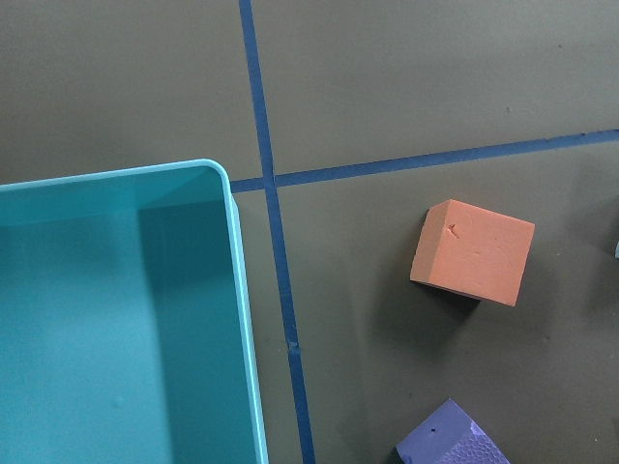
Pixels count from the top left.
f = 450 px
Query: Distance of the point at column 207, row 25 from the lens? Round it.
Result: The point at column 207, row 25 sits about 15 in away.
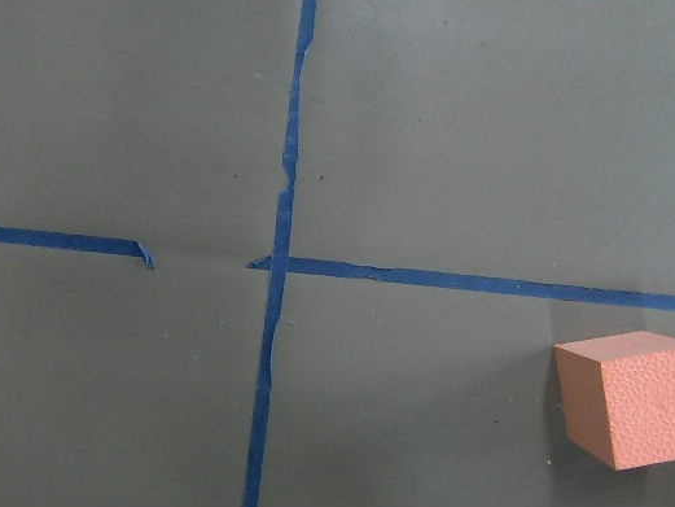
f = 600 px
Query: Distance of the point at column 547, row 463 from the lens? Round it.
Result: The point at column 547, row 463 sits about 15 in away.
